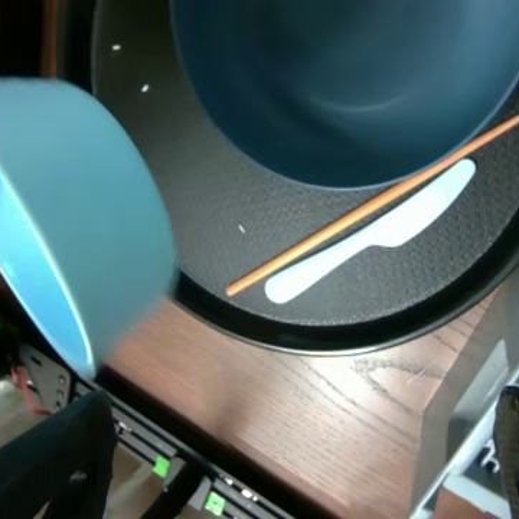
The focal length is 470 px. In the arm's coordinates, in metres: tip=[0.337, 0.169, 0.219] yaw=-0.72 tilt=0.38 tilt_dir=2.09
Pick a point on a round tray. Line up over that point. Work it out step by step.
Round tray: at (244, 214)
Spot straight below the gripper: (433, 213)
Offset right in the image ≈ -0.139 m
Offset up in the image ≈ -0.013 m
Image right, in the arm's axes = (cos(yaw), sin(yaw)) = (cos(-0.72), sin(-0.72)) = (0.752, -0.659)
Image up, in the arm's axes = (-sin(yaw), cos(yaw)) = (0.659, 0.752)
Move = offset right × image right + offset up × image up = -0.139 × (0.752, -0.659) + (-0.013) × (0.659, 0.752) = (-0.113, 0.082) m
Target = tip + move = (0.337, 0.169) + (-0.113, 0.082) = (0.224, 0.251) m
Length of the move = √((-0.113)² + 0.082²) = 0.140 m
Lined up before the move (within 0.02 m)? 0.140 ≥ 0.02, so no
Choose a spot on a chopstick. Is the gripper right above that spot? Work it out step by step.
Chopstick: at (385, 199)
Spot straight below the gripper: (433, 213)
Offset right in the image ≈ -0.031 m
Offset up in the image ≈ 0.007 m
Image right, in the arm's axes = (cos(yaw), sin(yaw)) = (cos(-0.72), sin(-0.72)) = (0.752, -0.659)
Image up, in the arm's axes = (-sin(yaw), cos(yaw)) = (0.659, 0.752)
Move = offset right × image right + offset up × image up = -0.031 × (0.752, -0.659) + 0.007 × (0.659, 0.752) = (-0.019, 0.026) m
Target = tip + move = (0.337, 0.169) + (-0.019, 0.026) = (0.318, 0.195) m
Length of the move = √((-0.019)² + 0.026²) = 0.032 m
Lined up (within 0.02 m)? 0.032 ≥ 0.02, so no
